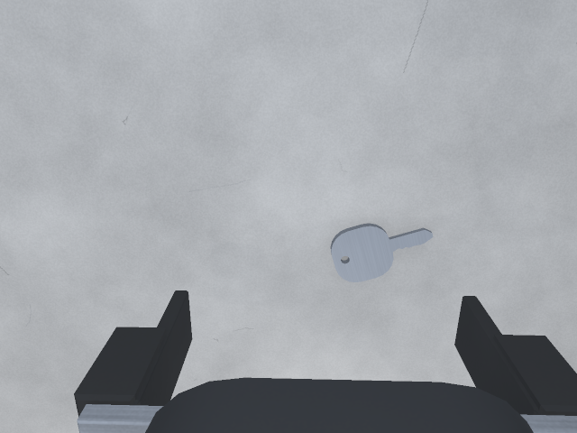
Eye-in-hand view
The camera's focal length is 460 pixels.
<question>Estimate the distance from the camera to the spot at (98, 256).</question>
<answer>Roughly 21.0 centimetres from the viewpoint.</answer>
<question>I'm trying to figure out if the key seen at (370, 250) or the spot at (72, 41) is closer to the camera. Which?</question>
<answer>Should be the spot at (72, 41).</answer>
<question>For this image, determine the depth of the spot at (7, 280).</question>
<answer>I'd estimate 21.4 centimetres.</answer>
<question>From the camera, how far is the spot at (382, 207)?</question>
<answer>About 20.4 centimetres from the camera.</answer>
